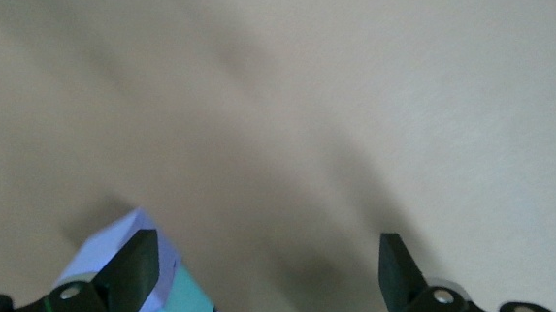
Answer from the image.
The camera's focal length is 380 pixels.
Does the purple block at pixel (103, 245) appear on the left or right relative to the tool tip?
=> My answer: left.
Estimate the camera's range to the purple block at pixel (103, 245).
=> About 30.3 centimeters.
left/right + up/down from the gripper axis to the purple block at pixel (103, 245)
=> It's 14.4 centimeters left and 6.0 centimeters down.
